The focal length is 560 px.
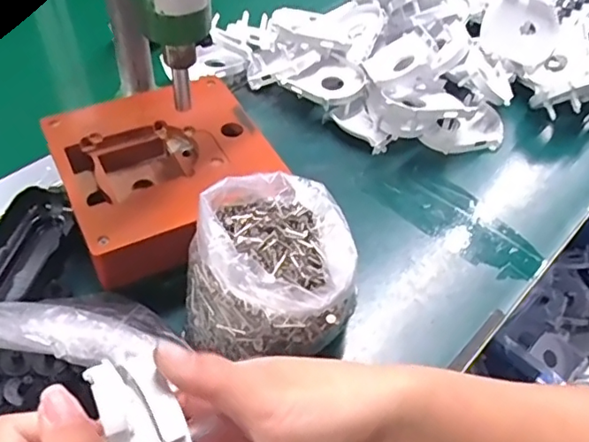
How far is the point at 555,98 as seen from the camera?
1.818ft

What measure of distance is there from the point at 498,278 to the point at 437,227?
6.5 centimetres

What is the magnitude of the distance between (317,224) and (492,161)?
26.2cm

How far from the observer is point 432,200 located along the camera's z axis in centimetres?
50.4

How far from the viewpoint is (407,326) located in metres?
0.415

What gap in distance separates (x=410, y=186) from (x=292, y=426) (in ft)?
1.089

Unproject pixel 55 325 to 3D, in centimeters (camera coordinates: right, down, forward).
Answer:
(-13.7, 6.0, 32.2)

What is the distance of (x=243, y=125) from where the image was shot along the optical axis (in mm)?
442

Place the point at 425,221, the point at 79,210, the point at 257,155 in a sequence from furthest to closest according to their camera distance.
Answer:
1. the point at 425,221
2. the point at 257,155
3. the point at 79,210

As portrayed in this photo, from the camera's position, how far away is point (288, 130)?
0.550 m

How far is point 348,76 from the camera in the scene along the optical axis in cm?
56.4

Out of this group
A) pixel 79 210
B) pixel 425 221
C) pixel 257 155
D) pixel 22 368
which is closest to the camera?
pixel 22 368

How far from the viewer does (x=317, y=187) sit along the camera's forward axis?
38.3 centimetres

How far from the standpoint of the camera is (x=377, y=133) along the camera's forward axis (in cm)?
54.1

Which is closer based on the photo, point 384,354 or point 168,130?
point 384,354

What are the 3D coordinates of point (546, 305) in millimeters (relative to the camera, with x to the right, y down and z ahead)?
(359, 120, 803)

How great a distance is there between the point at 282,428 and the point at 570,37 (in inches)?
21.03

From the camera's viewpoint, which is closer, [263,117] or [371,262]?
[371,262]

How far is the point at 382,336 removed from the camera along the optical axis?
0.409 metres

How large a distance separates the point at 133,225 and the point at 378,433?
0.217 meters

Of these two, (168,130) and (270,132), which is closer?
(168,130)

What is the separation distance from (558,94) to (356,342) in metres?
0.329

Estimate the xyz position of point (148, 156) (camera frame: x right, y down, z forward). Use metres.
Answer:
(-0.119, -0.052, 0.457)
